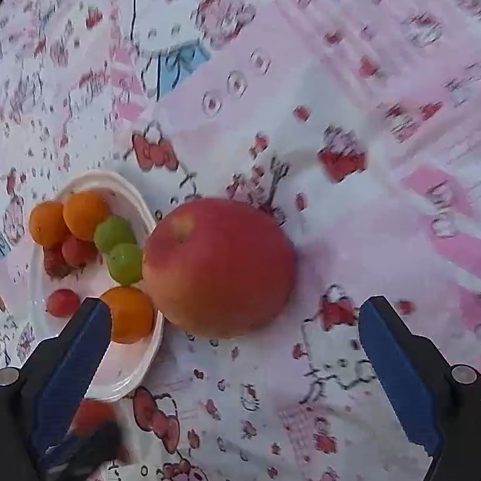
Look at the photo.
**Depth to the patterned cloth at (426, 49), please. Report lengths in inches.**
6.2

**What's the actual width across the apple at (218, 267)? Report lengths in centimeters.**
8.1

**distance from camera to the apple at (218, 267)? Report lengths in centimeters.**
16.6

